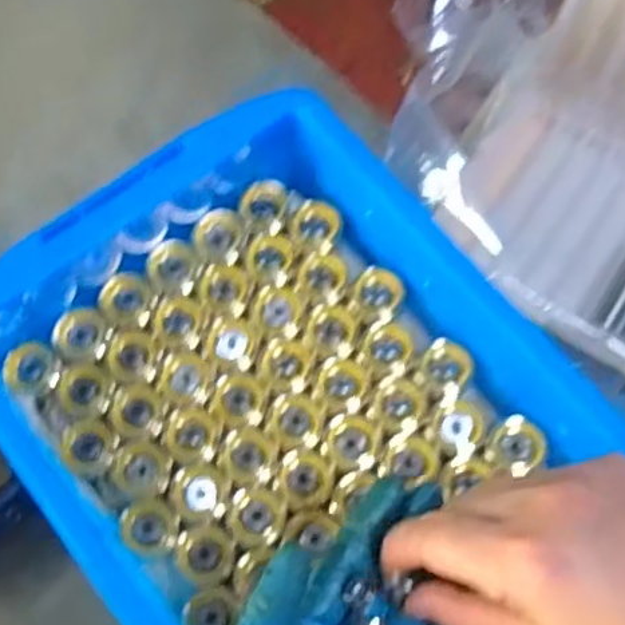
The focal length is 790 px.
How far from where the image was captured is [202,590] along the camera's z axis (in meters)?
0.388

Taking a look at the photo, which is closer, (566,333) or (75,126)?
(566,333)

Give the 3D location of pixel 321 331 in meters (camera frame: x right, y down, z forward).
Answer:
(0.005, 0.011, 0.438)

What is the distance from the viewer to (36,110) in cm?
56.0

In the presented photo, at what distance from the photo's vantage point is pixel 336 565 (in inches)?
12.13

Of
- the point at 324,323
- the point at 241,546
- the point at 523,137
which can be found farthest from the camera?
the point at 523,137

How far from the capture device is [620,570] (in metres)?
0.242

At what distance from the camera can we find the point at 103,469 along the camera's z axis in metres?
0.419

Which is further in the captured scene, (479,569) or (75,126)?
(75,126)

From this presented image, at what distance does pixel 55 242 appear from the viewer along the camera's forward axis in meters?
0.416

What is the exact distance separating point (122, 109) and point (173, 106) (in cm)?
3.7

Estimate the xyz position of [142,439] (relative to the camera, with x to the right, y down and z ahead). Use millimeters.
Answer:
(-92, 69, 415)

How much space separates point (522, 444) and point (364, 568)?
14.0 centimetres

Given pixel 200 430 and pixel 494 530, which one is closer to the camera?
pixel 494 530

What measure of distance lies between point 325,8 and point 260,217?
220mm

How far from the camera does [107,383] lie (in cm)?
42.3

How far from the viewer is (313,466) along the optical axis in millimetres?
413

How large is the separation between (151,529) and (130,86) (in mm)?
324

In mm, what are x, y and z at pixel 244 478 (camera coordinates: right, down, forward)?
(-37, 90, 415)

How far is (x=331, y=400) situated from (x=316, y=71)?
0.268 meters

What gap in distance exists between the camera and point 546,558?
24.3cm

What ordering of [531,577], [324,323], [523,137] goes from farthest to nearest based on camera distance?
[523,137] → [324,323] → [531,577]

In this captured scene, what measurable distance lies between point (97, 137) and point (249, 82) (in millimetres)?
114
